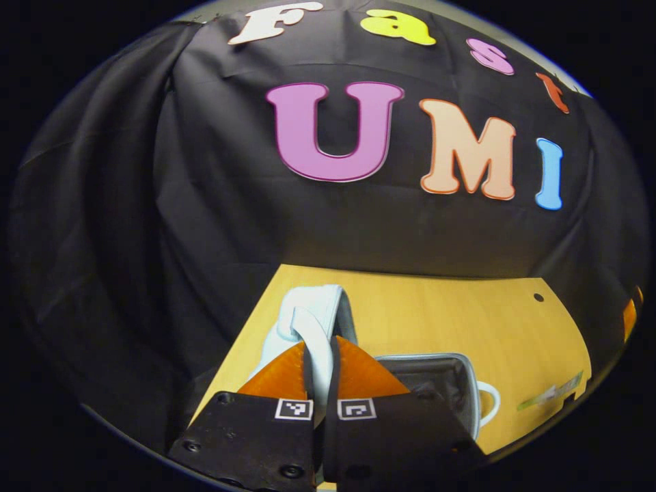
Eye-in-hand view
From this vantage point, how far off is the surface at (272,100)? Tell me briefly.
Depth: 41.8 cm.

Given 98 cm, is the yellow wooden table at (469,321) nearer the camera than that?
Yes

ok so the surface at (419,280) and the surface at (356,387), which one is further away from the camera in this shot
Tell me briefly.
the surface at (419,280)

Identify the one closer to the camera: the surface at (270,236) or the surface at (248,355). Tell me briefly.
The surface at (248,355).

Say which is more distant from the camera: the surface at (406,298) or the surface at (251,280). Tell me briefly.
The surface at (251,280).

